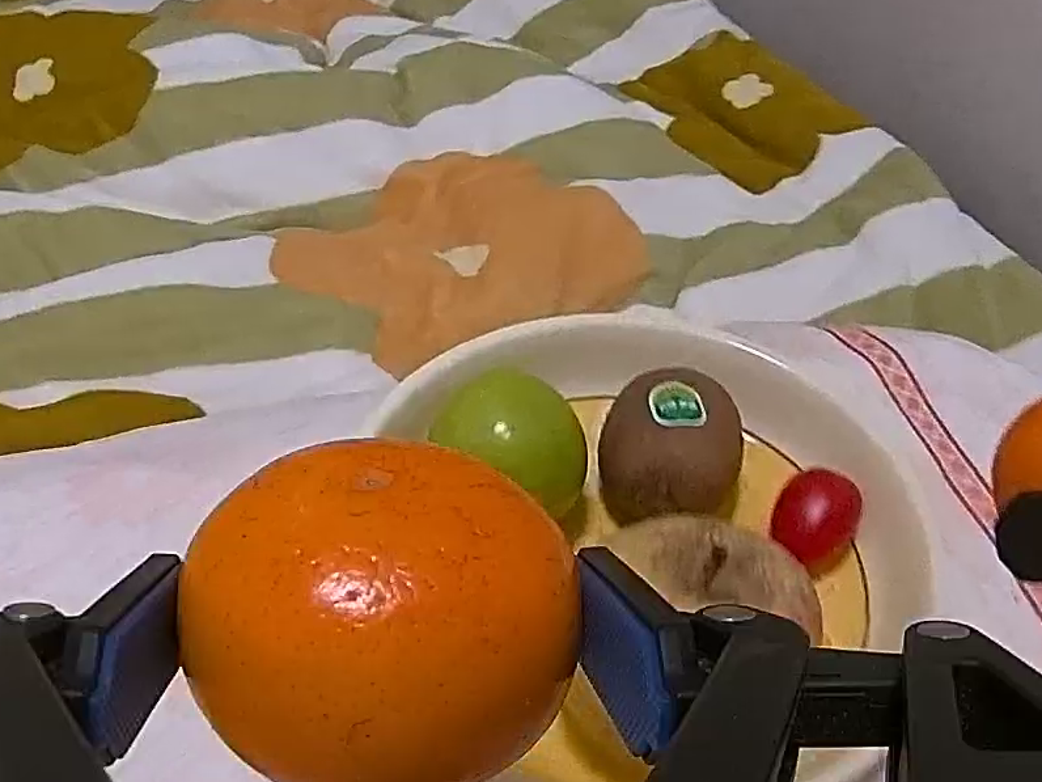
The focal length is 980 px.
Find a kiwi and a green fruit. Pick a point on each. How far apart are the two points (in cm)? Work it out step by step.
Kiwi: pixel (669, 448), depth ≈ 30.3 cm
Green fruit: pixel (509, 419), depth ≈ 30.1 cm
Gap across the image ≈ 5.3 cm
Depth gap = 30.3 - 30.1 = 0.2 cm
Total distance = √(gap across the image² + depth gap²) = √(5.3² + 0.2²) = 5.3 cm
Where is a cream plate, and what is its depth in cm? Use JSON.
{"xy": [581, 773], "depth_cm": 25.5}
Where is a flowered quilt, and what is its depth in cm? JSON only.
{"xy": [160, 194], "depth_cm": 78.9}
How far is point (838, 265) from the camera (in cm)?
68.3
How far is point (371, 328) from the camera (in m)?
0.681
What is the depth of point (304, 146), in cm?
80.6
